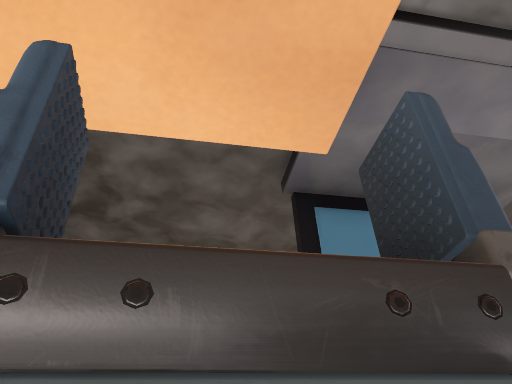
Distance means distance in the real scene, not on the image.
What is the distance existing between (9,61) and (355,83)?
0.649 feet

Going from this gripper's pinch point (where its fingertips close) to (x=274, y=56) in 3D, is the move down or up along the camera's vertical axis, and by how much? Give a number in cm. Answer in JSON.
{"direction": "up", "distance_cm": 5.3}

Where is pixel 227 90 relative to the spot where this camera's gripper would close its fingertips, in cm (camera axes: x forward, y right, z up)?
(11.7, -1.2, 3.8)

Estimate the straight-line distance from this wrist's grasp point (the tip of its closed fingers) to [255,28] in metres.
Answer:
0.11

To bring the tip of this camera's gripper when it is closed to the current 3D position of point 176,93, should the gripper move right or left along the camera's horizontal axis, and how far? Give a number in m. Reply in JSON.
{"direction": "left", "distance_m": 0.043}

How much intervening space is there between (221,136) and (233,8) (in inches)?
3.56

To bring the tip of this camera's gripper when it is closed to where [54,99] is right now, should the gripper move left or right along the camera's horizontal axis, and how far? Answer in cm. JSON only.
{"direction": "left", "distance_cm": 4.3}

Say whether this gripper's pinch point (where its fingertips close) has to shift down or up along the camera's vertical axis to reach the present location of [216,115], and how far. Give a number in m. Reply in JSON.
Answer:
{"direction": "up", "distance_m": 0.026}

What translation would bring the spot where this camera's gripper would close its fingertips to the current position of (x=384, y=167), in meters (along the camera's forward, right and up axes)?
(0.003, 0.047, -0.016)

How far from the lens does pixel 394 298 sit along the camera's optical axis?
2.73 inches

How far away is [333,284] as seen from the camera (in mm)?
69

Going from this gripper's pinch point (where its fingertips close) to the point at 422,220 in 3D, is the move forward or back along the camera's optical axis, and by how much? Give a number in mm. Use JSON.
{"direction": "back", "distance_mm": 20}

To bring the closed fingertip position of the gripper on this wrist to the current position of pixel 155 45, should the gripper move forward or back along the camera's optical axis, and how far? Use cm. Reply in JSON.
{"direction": "forward", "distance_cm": 9.1}

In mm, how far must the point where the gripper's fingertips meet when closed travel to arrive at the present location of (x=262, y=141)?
153

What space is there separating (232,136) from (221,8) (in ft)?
0.29

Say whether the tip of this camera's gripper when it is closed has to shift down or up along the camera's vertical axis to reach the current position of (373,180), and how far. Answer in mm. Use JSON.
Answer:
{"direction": "down", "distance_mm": 20}

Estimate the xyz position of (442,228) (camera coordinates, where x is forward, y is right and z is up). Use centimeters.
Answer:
(10.0, 4.6, -0.9)

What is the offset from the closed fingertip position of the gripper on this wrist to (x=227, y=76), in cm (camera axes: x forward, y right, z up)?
(10.9, -1.2, 4.4)

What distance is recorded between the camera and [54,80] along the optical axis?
9.6 cm

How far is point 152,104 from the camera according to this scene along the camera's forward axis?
25.2cm
